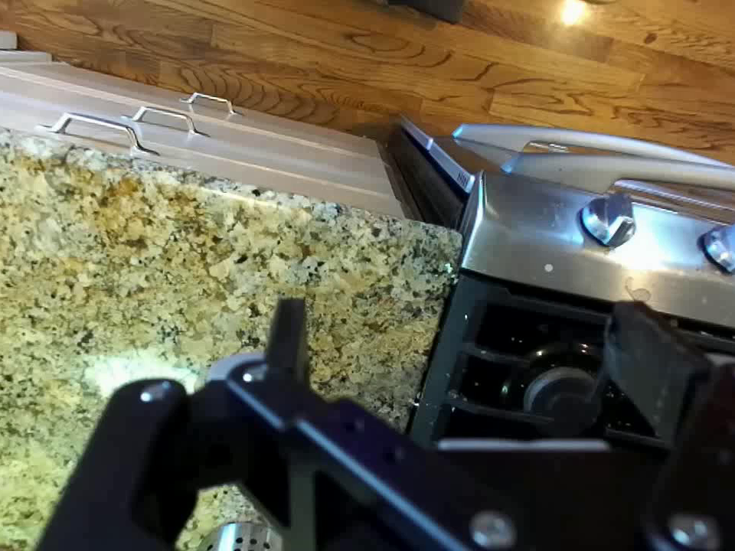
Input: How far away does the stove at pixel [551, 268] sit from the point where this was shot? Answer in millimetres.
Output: The camera is 532 mm from the stove at pixel [551, 268].
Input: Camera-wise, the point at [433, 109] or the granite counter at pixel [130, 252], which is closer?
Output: The granite counter at pixel [130, 252] is nearer.
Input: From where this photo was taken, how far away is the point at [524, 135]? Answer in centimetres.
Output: 91.6 cm.
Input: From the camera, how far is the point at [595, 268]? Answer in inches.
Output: Approximately 21.0 in.
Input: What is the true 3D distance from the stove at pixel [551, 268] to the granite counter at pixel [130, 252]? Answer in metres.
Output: About 0.398 m apart.
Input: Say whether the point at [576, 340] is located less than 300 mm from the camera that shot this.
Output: No
